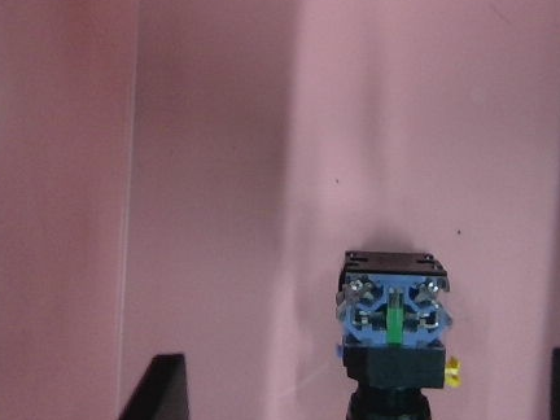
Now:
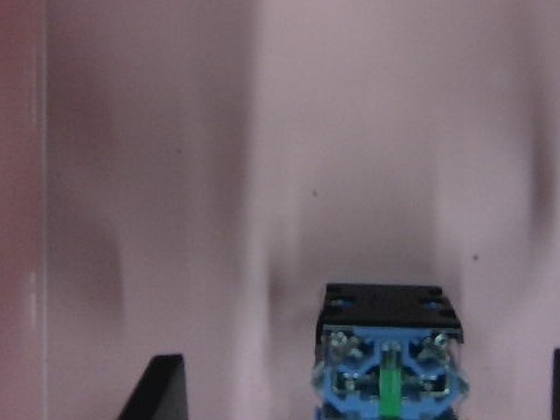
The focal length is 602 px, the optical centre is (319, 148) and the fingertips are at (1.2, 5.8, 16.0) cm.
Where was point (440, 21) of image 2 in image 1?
[433, 54]
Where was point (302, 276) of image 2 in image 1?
[326, 246]
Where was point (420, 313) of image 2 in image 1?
[417, 266]
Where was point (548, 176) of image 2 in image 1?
[514, 174]
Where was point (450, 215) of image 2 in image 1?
[439, 201]
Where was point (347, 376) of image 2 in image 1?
[362, 313]
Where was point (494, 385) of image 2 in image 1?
[473, 333]
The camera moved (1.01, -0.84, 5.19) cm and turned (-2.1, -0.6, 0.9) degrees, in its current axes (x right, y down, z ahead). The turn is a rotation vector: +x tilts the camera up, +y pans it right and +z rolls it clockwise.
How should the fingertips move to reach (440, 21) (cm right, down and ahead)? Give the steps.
Same point in image 1: (433, 54)
Lens distortion: small
Corrected for the turn = (433, 54) rotated by (2.1, 0.6, -0.9) degrees = (439, 29)
Disparity in y = 29 − 21 = 8 px, too small to triangulate
Depth ≈ 15.9 cm
Right of the camera = (x − centre x) × depth / focal length = (440 − 319) × 15.9 / 602 = 3.2 cm
Down from the camera = (y − centre y) × depth / focal length = (21 − 148) × 15.9 / 602 = -3.4 cm
From the fingertips = (right, down, depth) − fingertips = (3.2, -3.4, 15.9) − (1.2, 5.8, 16.0) = (2.0, -9.2, -0.1) cm
Would the fingertips close on that exact spot? no
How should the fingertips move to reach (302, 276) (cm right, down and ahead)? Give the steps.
Same point in image 1: (326, 246)
Lens distortion: small
Corrected for the turn = (326, 246) rotated by (2.1, 0.6, -0.9) degrees = (334, 223)
Disparity in y = 223 − 276 = -53 px
Pixels from centre = 223 − 148 = 75 px
Depth = (focal length × move down − pixels from centre × move ahead) / disparity = (602 × (-0.84) − 75 × 5.19) / (-53) = (-505.68 − 389.25) / (-53) = -894.93 / (-53) = 16.9 cm
Right of the camera = (x − centre x) × depth / focal length = (302 − 319) × 16.9 / 602 = -0.5 cm
Down from the camera = (y − centre y) × depth / focal length = (276 − 148) × 16.9 / 602 = 3.6 cm
From the fingertips = (right, down, depth) − fingertips = (-0.5, 3.6, 16.9) − (1.2, 5.8, 16.0) = (-1.7, -2.2, 0.9) cm
Would the fingertips close on that exact spot? no
